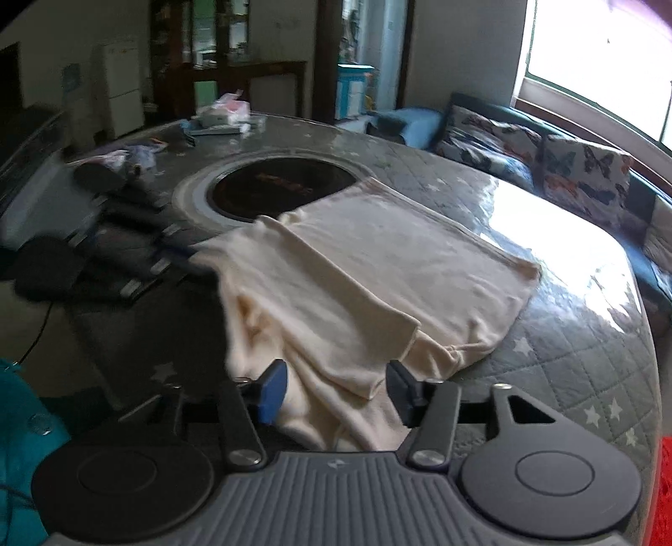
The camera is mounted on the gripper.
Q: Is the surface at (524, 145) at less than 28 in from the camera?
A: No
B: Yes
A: A
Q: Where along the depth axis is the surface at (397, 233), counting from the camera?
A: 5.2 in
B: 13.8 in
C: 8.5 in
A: B
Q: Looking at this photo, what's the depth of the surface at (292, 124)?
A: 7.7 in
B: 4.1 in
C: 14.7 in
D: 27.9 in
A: D
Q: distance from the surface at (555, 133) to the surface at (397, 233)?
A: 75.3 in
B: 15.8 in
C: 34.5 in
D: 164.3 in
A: A
